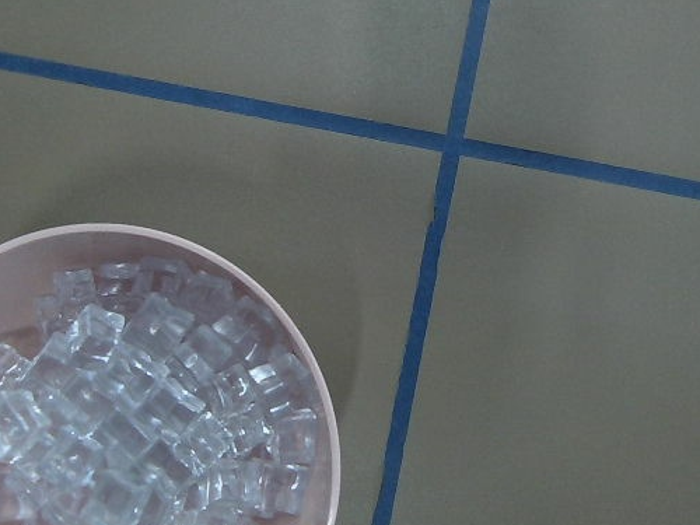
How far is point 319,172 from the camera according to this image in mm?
363

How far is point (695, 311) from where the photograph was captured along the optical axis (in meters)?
0.357

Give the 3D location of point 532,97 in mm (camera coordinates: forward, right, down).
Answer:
(359, 102, -93)

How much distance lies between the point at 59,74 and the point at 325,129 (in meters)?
0.155

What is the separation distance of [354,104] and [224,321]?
143mm

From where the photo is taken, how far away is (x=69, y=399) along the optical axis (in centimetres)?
30.6

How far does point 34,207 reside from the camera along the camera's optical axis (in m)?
0.368

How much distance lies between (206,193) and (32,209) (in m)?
0.099

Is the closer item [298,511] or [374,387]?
[298,511]

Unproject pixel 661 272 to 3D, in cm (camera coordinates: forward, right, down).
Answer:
(35.8, 17.3, 0.5)

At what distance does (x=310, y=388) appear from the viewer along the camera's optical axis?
0.303 meters

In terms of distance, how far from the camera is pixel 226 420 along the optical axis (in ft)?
1.011

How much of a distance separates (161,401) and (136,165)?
0.451ft

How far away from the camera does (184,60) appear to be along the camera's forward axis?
0.365 meters

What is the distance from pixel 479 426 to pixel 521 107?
0.179 metres

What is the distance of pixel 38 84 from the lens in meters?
0.368

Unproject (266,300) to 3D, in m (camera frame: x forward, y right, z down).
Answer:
(0.268, -0.034, 0.016)

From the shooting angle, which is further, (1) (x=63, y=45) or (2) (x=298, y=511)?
(1) (x=63, y=45)

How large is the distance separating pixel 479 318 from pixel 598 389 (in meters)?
0.076

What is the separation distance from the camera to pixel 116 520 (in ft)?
1.017
